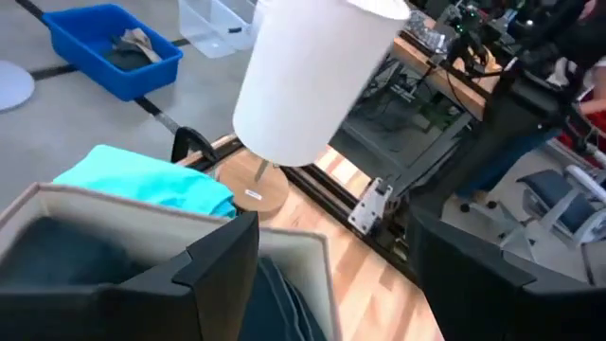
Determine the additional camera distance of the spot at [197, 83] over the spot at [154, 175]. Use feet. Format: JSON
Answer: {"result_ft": 5.0}
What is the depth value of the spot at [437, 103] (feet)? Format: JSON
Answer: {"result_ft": 9.1}
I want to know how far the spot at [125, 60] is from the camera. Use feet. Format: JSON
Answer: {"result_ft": 5.7}
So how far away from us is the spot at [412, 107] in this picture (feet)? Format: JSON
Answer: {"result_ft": 9.0}
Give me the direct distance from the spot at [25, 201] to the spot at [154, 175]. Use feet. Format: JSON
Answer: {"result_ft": 0.7}
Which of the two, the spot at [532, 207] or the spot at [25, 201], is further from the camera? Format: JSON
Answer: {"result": "spot at [532, 207]"}
